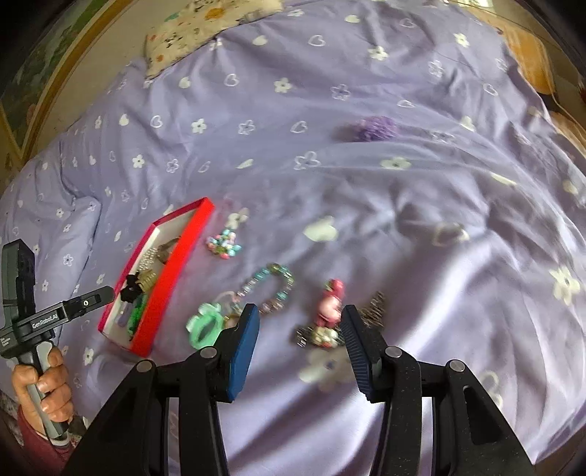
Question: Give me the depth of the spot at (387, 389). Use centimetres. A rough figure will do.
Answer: About 6 cm.

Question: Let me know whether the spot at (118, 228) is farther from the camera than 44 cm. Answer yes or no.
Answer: Yes.

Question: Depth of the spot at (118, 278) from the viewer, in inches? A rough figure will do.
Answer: About 16 in.

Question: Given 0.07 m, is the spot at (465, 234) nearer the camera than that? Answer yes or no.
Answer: No.

